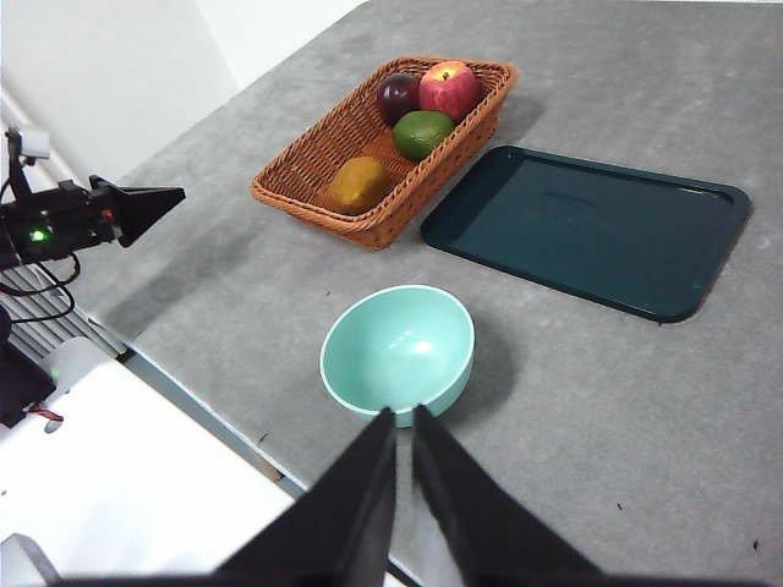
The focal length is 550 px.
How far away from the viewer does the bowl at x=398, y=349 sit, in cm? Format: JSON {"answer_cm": 46}
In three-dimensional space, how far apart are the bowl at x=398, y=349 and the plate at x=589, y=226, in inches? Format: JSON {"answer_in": 8}
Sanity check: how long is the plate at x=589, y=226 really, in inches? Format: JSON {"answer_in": 11}
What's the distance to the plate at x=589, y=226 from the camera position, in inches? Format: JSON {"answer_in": 20}
